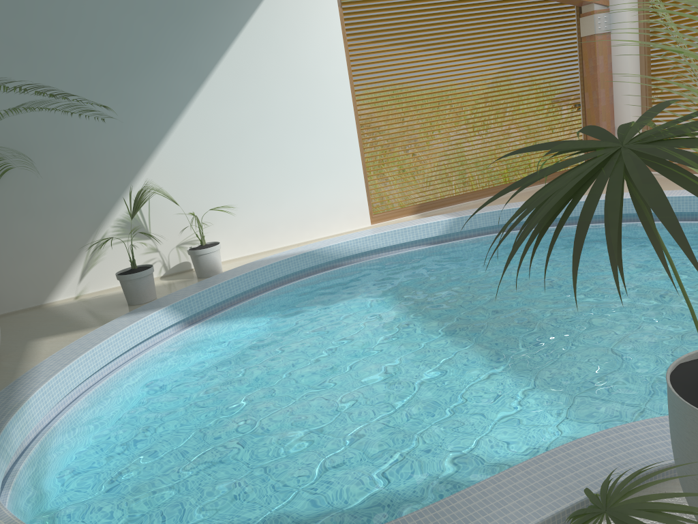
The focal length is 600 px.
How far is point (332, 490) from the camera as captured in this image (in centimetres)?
336

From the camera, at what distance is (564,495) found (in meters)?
2.52

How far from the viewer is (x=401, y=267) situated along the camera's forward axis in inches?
293

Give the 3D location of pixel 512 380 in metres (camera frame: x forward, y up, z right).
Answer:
(4.25, -0.83, 1.15)

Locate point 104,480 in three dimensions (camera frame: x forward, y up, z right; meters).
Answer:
(3.83, -1.38, -1.55)

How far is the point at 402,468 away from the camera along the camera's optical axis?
3456 mm

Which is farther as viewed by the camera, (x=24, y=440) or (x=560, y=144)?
(x=24, y=440)

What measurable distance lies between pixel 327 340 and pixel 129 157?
3714mm

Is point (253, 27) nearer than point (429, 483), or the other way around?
point (429, 483)

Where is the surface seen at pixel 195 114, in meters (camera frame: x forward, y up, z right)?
(7.60, 1.86, -1.93)

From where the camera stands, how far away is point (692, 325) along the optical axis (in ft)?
15.2

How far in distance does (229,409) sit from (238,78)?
4.74 metres

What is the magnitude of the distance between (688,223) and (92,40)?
741 cm

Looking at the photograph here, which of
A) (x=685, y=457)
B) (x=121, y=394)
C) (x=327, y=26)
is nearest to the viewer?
(x=685, y=457)

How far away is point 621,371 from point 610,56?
6.96m

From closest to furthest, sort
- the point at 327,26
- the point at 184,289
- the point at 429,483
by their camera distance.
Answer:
the point at 429,483 < the point at 184,289 < the point at 327,26

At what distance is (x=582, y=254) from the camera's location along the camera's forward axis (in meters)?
6.79

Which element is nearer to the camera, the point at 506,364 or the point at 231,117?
the point at 506,364

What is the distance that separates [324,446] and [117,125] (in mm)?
5196

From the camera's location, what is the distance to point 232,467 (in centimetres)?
375

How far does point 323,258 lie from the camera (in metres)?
7.73

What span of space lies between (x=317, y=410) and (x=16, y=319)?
4.49 metres

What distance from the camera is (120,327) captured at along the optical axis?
5769mm
